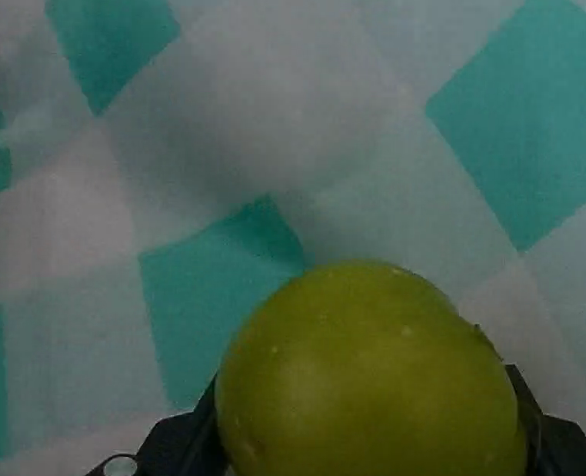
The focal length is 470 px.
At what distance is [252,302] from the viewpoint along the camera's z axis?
0.490ft

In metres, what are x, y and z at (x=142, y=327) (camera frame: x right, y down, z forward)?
(-0.050, 0.028, 0.148)

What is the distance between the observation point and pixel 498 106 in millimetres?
124

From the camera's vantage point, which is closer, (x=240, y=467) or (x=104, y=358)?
(x=240, y=467)

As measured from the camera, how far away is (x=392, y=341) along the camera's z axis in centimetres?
8.2

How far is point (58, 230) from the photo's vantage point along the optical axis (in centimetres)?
17.1

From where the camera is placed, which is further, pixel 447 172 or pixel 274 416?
pixel 447 172

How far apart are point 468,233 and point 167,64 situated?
4.41 inches

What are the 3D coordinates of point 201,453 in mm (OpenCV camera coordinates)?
(-20, 44, 90)

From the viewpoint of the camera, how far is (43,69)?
0.175 m

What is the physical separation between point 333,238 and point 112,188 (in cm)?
8.9

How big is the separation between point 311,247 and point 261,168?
0.031m

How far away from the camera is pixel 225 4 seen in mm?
142

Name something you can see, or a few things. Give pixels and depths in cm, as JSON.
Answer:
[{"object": "green apple", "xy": [367, 411], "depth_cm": 7.7}]

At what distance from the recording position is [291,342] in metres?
0.089

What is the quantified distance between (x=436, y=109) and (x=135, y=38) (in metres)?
0.106

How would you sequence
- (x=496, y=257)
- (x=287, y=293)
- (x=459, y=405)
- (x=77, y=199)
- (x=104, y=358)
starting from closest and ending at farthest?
(x=459, y=405) → (x=287, y=293) → (x=496, y=257) → (x=104, y=358) → (x=77, y=199)

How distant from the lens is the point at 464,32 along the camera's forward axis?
0.428ft
